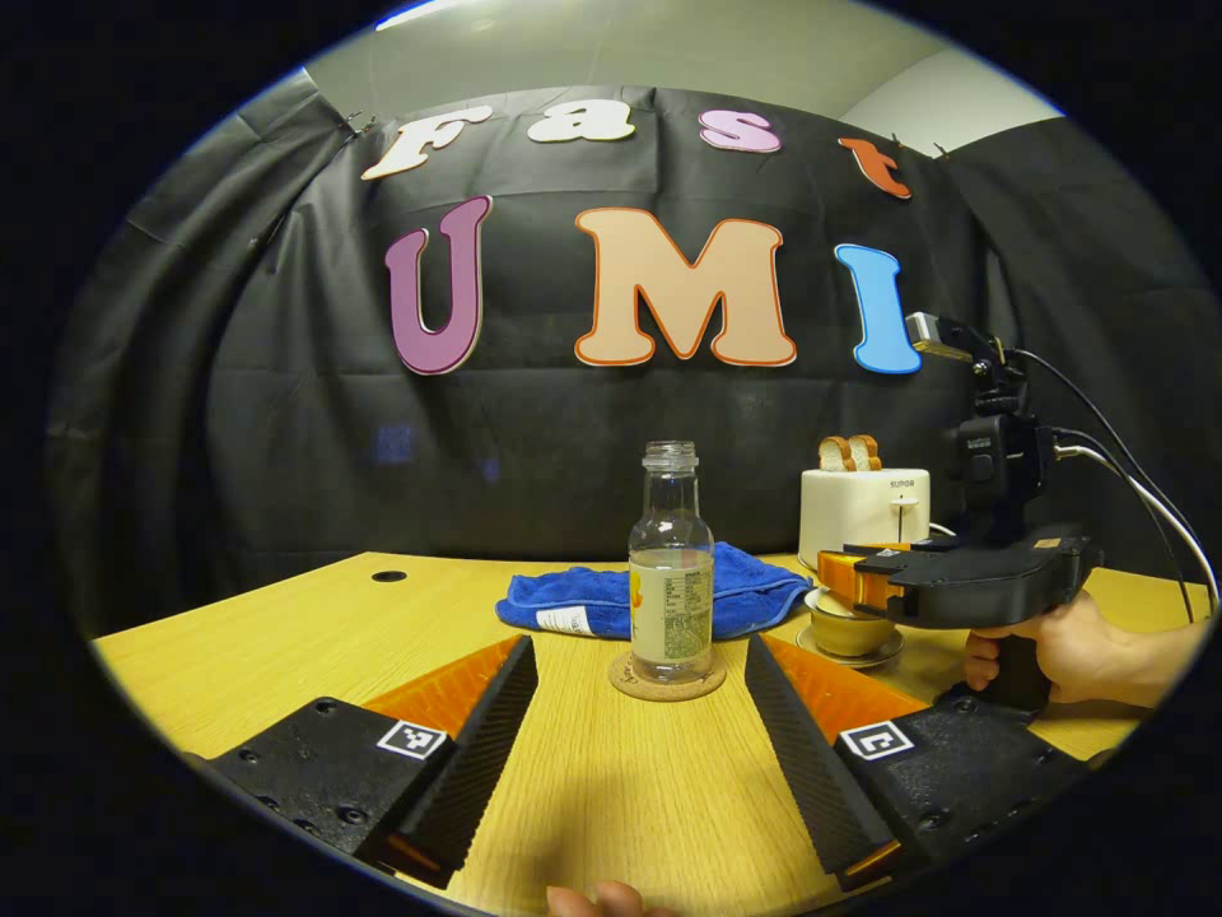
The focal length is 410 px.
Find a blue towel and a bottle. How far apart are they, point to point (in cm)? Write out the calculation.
Blue towel: pixel (573, 600), depth ≈ 39.0 cm
Bottle: pixel (670, 539), depth ≈ 25.5 cm
Gap in the image plane ≈ 13.7 cm
Depth gap = 39.0 − 25.5 = 13.5 cm
Straight-line distance = √(gap in the image plane² + depth gap²) = √(13.7² + 13.5²) = 19.2 cm
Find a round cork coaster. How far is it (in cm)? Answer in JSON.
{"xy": [640, 689], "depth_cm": 25.6}
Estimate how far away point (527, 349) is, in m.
0.572
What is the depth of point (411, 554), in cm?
61.7
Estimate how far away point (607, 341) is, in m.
0.572
